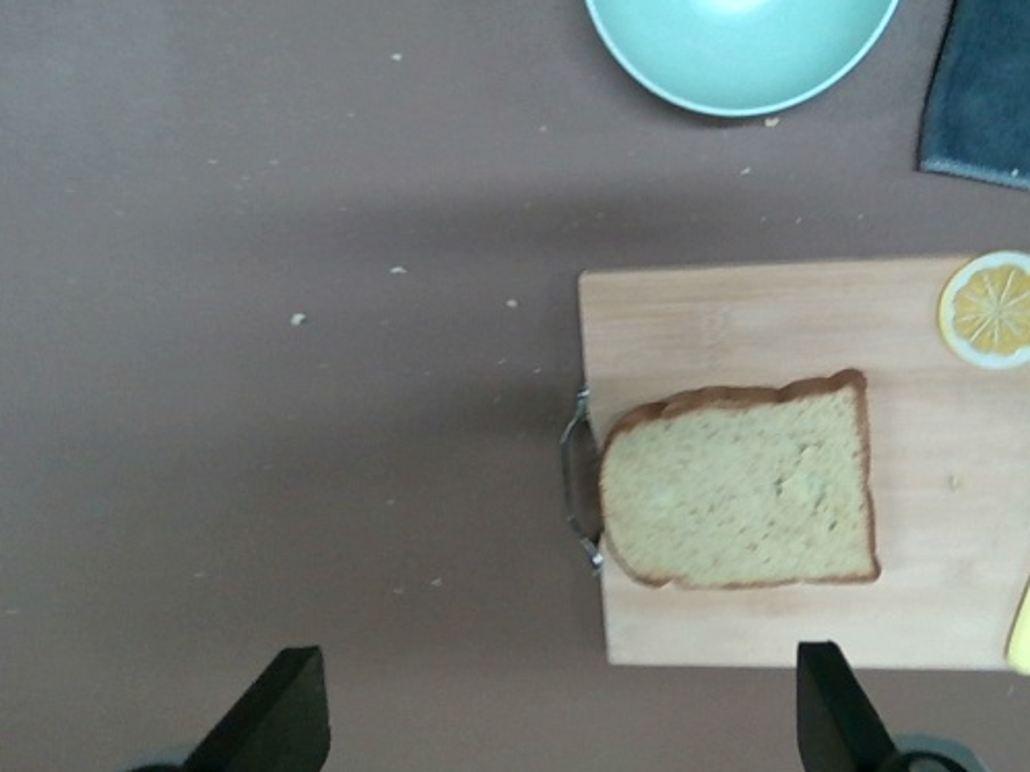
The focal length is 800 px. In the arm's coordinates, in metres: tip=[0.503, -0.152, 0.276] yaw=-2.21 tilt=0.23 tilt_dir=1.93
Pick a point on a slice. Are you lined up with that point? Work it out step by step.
Slice: pixel (731, 486)
Going straight down, the gripper lands at: (651, 327)
Offset right in the picture ≈ 0.043 m
Offset up in the picture ≈ -0.079 m
Picture right, in the arm's axes = (cos(yaw), sin(yaw)) = (cos(-2.21), sin(-2.21)) = (-0.597, -0.803)
Picture up, in the arm's axes = (-sin(yaw), cos(yaw)) = (0.803, -0.597)
Move = offset right × picture right + offset up × picture up = 0.043 × (-0.597, -0.803) + (-0.079) × (0.803, -0.597) = (-0.089, 0.013) m
New position = tip + move = (0.503, -0.152) + (-0.089, 0.013) = (0.414, -0.139) m
Length of the move = √((-0.089)² + 0.013²) = 0.090 m
Lined up (within 0.02 m)? 0.090 ≥ 0.02, so no
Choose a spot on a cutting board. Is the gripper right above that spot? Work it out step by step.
Cutting board: pixel (967, 438)
Going straight down, the gripper lands at: (651, 327)
Offset right in the picture ≈ 0.163 m
Offset up in the picture ≈ -0.057 m
Picture right, in the arm's axes = (cos(yaw), sin(yaw)) = (cos(-2.21), sin(-2.21)) = (-0.597, -0.803)
Picture up, in the arm's axes = (-sin(yaw), cos(yaw)) = (0.803, -0.597)
Move = offset right × picture right + offset up × picture up = 0.163 × (-0.597, -0.803) + (-0.057) × (0.803, -0.597) = (-0.143, -0.097) m
New position = tip + move = (0.503, -0.152) + (-0.143, -0.097) = (0.360, -0.249) m
Length of the move = √((-0.143)² + (-0.097)²) = 0.173 m
Lined up (within 0.02 m)? 0.173 ≥ 0.02, so no
